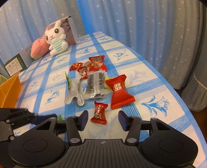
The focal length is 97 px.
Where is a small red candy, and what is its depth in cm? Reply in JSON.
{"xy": [99, 113], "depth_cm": 16.8}
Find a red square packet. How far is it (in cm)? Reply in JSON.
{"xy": [97, 62], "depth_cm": 27.3}
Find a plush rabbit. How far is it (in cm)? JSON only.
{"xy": [56, 37], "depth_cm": 41.3}
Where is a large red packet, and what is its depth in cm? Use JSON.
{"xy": [119, 90], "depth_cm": 18.2}
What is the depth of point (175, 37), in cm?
64.9
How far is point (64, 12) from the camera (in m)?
0.496
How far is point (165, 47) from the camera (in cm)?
73.3
